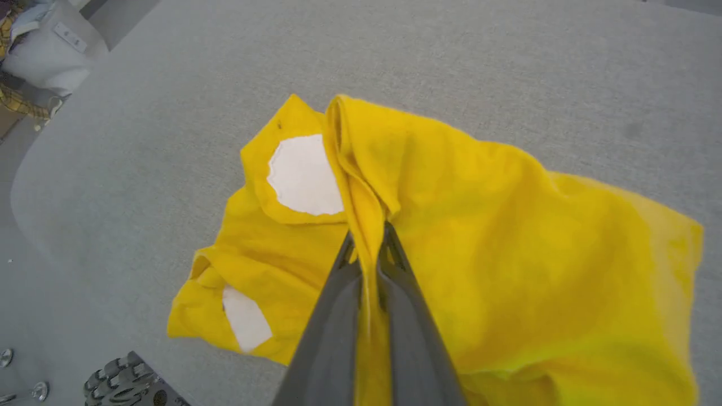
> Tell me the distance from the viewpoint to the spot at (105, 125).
The depth is 11.9 inches.
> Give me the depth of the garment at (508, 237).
I'd estimate 6.0 inches.
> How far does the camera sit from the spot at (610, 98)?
I'd say 7.4 inches.
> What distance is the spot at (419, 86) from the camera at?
Maybe 8.7 inches.
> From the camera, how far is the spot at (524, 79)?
Depth: 8.1 inches.
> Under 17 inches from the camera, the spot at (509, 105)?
Yes.
